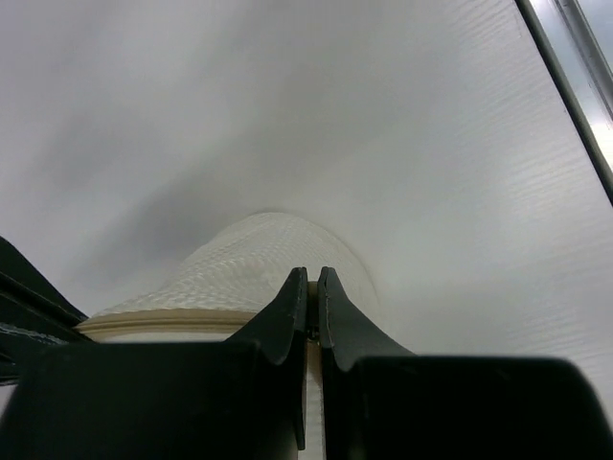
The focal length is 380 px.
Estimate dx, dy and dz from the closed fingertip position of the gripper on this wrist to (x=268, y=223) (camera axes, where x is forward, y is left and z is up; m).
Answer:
(0.136, 0.033, 0.024)

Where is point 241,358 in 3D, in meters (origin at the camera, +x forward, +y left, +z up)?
(0.036, 0.007, -0.012)

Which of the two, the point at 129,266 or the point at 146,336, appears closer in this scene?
the point at 146,336

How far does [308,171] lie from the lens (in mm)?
277

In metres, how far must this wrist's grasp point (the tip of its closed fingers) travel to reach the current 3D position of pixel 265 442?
0.100

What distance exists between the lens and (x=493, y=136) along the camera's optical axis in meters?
0.225

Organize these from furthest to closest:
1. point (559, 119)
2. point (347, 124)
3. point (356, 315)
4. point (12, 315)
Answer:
1. point (347, 124)
2. point (559, 119)
3. point (12, 315)
4. point (356, 315)

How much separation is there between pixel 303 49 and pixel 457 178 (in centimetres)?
13.9

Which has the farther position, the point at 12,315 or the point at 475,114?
the point at 475,114

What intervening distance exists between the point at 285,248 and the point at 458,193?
0.120 meters

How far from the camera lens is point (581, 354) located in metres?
0.227

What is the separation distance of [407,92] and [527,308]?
6.18 inches

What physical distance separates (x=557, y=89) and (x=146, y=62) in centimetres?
30.9

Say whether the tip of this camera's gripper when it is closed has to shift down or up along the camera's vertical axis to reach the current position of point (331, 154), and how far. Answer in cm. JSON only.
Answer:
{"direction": "up", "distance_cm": 7.3}

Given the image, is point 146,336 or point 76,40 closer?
point 146,336

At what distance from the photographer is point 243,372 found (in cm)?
3.6

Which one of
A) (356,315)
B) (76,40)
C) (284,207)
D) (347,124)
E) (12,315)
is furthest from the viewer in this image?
(76,40)

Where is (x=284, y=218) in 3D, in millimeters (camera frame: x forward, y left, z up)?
(286, 20, 9)

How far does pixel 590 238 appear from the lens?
214 millimetres

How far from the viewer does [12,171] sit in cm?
42.5

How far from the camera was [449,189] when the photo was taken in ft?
0.789

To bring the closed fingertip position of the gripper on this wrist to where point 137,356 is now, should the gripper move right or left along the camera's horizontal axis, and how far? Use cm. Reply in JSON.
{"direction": "left", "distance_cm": 1.7}

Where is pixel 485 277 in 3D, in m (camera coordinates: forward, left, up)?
(0.242, -0.113, -0.030)

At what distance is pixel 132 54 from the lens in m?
0.323

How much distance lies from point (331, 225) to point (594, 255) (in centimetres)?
16.3

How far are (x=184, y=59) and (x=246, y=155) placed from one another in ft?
0.314

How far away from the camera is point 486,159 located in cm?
22.9
